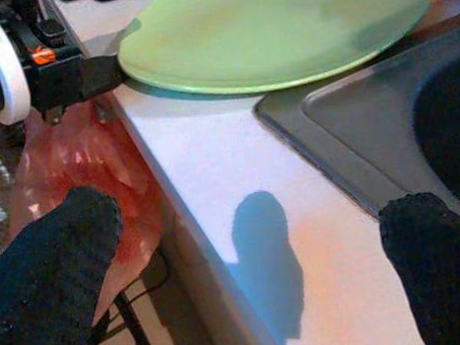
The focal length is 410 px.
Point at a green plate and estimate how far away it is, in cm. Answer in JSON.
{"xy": [245, 24], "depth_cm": 32.4}
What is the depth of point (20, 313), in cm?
6.0
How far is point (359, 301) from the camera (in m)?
0.151
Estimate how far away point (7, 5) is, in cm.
22.6
